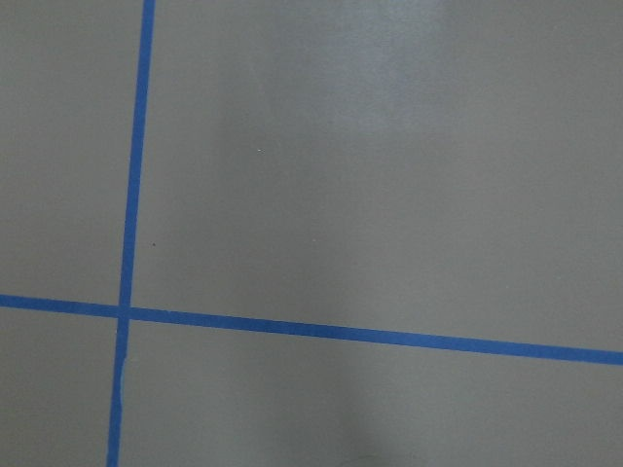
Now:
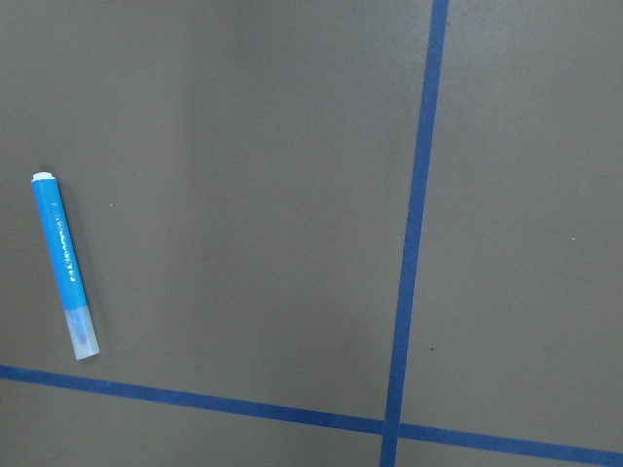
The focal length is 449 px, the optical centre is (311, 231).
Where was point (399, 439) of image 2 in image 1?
[131, 321]
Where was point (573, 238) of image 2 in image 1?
[261, 151]
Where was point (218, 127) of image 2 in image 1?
out of view
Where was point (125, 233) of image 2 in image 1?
out of view
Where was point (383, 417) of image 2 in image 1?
[116, 303]
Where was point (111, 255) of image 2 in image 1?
out of view
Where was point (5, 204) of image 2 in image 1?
out of view
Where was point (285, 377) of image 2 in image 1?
[39, 274]
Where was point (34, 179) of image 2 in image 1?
out of view
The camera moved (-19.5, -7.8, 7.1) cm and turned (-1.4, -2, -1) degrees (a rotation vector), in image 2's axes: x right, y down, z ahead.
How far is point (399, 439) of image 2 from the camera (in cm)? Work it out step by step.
Same point in image 1: (131, 321)
Lens distortion: small
With the camera's turn undone = (131, 321) rotated by (1.4, 2, 1) degrees = (148, 306)
Parallax in x = 148 − 399 = -251 px
Pixels from centre = 148 − 311 = -163 px
Depth = (focal length × move right − pixels from centre × move ahead) ÷ parallax = (449 × (-19.5) − (-163) × 7.1) ÷ (-251) = (-8755.5 − (-1157.3)) ÷ (-251) = -7598.2 ÷ (-251) = 30.3 cm
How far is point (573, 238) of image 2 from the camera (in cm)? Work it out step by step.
Same point in image 1: (261, 151)
Lens distortion: small
With the camera's turn undone = (261, 151) rotated by (1.4, 2, 1) degrees = (278, 139)
Parallax in x = 278 − 573 = -295 px
Pixels from centre = 278 − 311 = -33 px
Depth = (focal length × move right − pixels from centre × move ahead) ÷ parallax = (449 × (-19.5) − (-33) × 7.1) ÷ (-295) = (-8755.5 − (-234.3)) ÷ (-295) = -8521.2 ÷ (-295) = 28.9 cm
